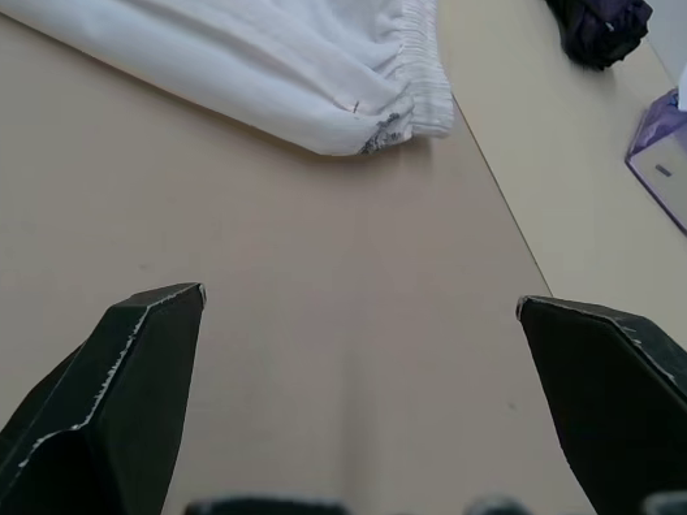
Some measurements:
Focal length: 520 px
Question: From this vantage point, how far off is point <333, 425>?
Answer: The camera sees point <333, 425> at a depth of 7.7 inches.

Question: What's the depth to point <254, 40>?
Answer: The depth of point <254, 40> is 9.3 inches.

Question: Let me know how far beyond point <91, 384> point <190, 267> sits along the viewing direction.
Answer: Relative to point <91, 384>, point <190, 267> is further back by 4.8 inches.

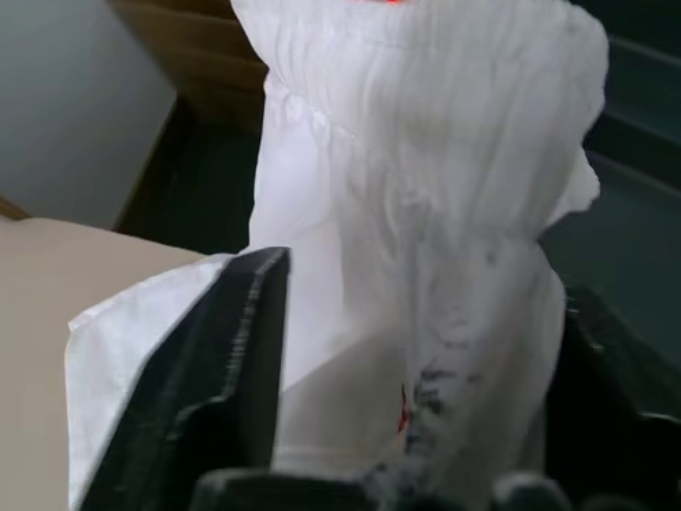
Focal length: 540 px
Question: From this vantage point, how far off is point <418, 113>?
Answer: The camera sees point <418, 113> at a depth of 2.7 inches.

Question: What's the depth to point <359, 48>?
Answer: The depth of point <359, 48> is 3.2 inches.

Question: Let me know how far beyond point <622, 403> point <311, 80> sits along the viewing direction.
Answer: Relative to point <622, 403>, point <311, 80> is further back by 1.7 inches.

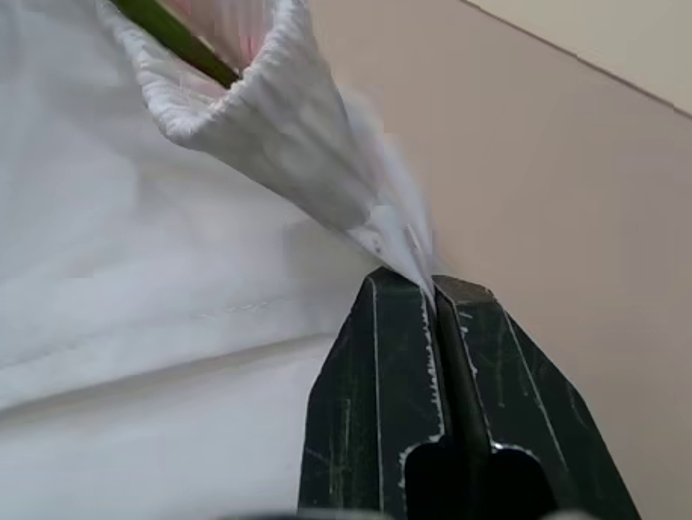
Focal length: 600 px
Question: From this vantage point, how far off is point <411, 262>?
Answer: The camera sees point <411, 262> at a depth of 3.1 inches.

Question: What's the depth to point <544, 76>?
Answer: The depth of point <544, 76> is 8.6 inches.

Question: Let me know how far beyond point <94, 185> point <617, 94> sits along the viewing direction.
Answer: Relative to point <94, 185>, point <617, 94> is further back by 1.4 inches.

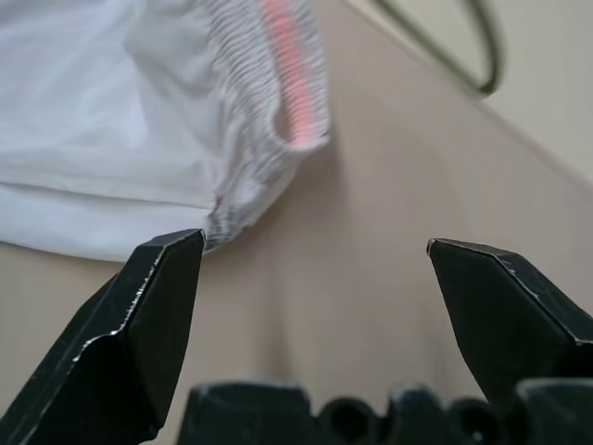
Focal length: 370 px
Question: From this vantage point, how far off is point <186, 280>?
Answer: The camera sees point <186, 280> at a depth of 3.3 inches.

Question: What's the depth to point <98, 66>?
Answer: The depth of point <98, 66> is 9.4 inches.

